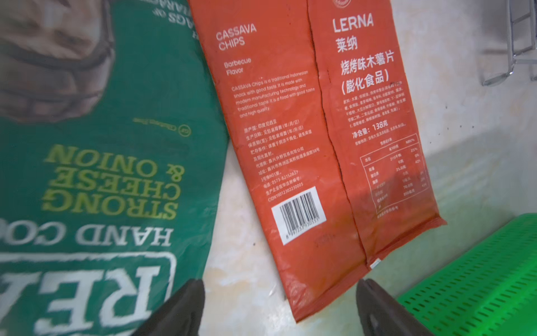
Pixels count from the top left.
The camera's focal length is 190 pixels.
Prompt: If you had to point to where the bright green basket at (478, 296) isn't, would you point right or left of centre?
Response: left

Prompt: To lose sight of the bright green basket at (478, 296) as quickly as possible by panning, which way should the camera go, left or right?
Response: left

